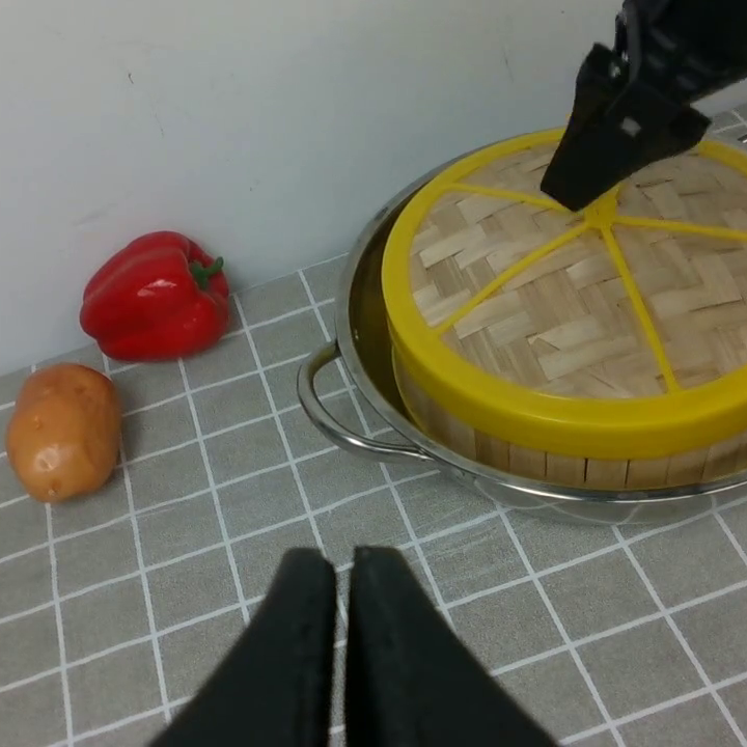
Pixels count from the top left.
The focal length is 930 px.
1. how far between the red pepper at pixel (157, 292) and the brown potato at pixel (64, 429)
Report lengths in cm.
10.1cm.
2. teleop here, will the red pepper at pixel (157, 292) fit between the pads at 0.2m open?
Yes.
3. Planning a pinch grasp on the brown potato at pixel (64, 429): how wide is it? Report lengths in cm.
6.0cm.
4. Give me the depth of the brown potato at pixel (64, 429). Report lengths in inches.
20.1in.
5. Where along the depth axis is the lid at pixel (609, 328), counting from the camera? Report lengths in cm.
44.6cm.
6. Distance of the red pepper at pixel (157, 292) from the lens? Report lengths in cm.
55.6cm.
